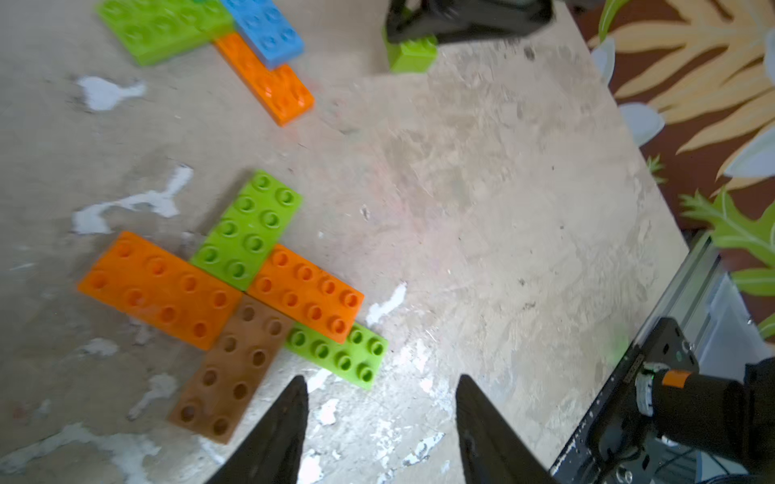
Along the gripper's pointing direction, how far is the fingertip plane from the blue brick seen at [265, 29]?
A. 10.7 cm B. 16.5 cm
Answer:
B. 16.5 cm
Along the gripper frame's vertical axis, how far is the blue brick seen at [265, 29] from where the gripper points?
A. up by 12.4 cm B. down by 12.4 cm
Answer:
A. up by 12.4 cm
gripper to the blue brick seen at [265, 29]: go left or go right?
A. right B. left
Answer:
B. left
